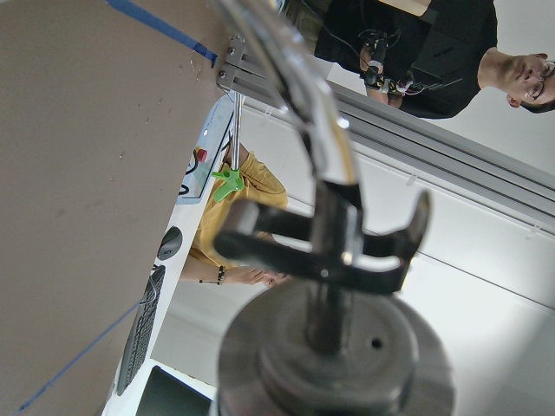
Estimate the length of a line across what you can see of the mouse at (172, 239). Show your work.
Real size ~ 9.1 cm
Endpoints: (162, 260), (178, 228)
Size in pixels = sqrt((178 - 162)**2 + (260 - 228)**2) = 36 px
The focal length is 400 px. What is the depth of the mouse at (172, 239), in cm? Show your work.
Distance from the camera = focal length * real size / size in pixels = 400 * 9.1 / 36 = 101.1 cm
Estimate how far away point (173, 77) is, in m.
0.431
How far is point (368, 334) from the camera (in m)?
0.161
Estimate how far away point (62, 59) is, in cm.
25.7
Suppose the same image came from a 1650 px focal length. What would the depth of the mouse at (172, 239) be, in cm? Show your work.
Distance from the camera = focal length * real size / size in pixels = 1650 * 9.1 / 36 = 417.1 cm
